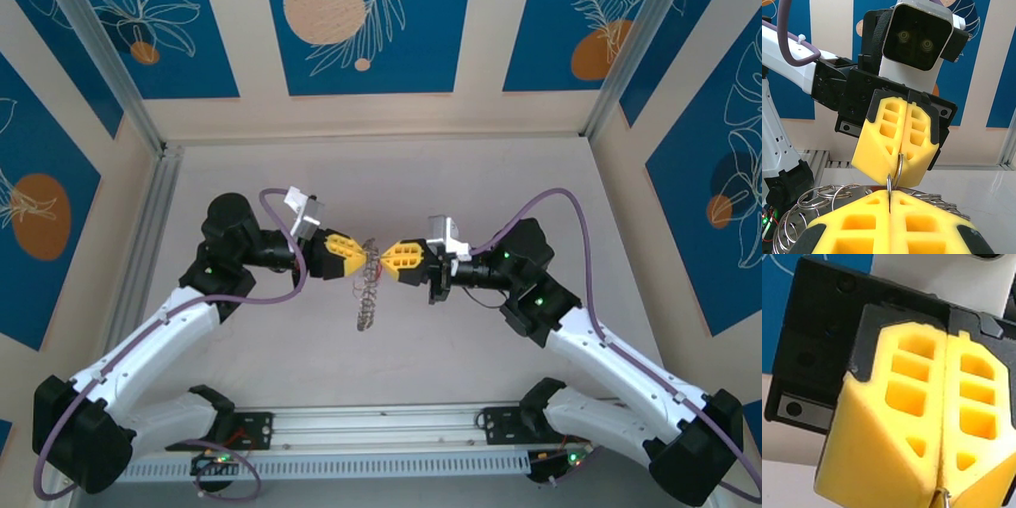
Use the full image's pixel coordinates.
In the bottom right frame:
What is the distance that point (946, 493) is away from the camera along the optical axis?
104 millimetres

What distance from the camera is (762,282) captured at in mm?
690

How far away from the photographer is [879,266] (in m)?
0.18

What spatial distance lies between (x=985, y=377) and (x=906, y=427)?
40 millimetres

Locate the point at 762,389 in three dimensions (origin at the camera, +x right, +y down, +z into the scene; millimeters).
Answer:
(-184, 13, 746)

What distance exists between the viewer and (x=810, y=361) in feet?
0.57

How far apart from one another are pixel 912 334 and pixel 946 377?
0.72 inches

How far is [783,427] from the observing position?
30.33 inches

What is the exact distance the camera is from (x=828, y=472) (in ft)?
0.42

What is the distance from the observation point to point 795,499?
2.240ft

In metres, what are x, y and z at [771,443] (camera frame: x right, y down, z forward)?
(-0.180, 0.097, 0.778)

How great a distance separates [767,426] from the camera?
768mm

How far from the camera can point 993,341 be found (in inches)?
6.14

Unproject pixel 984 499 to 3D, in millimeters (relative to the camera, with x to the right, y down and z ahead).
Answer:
(23, 28, 117)

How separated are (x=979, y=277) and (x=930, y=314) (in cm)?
2.2
